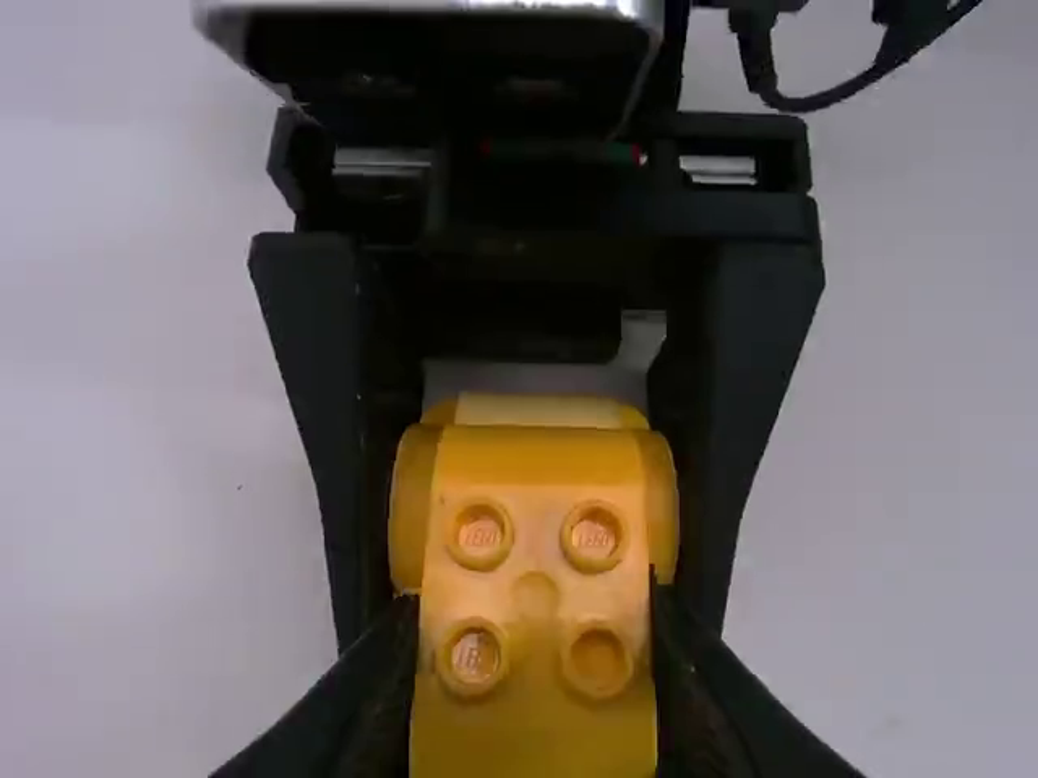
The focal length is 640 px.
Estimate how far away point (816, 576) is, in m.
0.148
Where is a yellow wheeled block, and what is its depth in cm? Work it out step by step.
Pixel: (536, 509)
Opposite edges: (398, 586), (647, 586)
Size in the image = 647 - 398 = 249 px
Physical size: about 4.0 cm
Distance from the camera = focal length * physical size / size in the image = 640 * 4.0 / 249 = 10.3 cm
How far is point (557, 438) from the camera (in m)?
0.104
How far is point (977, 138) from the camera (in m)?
0.221
